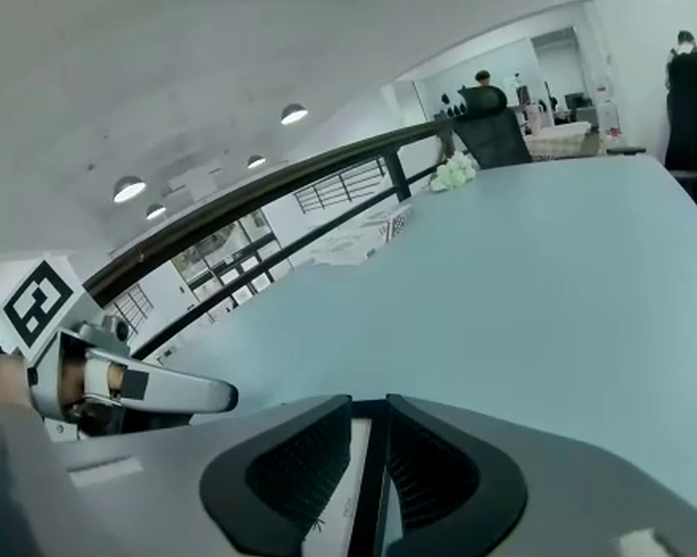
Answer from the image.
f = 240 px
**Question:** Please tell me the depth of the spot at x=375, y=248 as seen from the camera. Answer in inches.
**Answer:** 19.5 inches.

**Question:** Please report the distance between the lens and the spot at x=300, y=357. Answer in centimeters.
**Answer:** The camera is 29.4 centimeters from the spot at x=300, y=357.

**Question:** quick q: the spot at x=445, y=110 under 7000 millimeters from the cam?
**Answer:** Yes.

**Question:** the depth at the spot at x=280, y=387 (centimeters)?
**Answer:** The depth is 25.9 centimeters.

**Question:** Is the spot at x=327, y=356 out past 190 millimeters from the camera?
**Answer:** Yes.

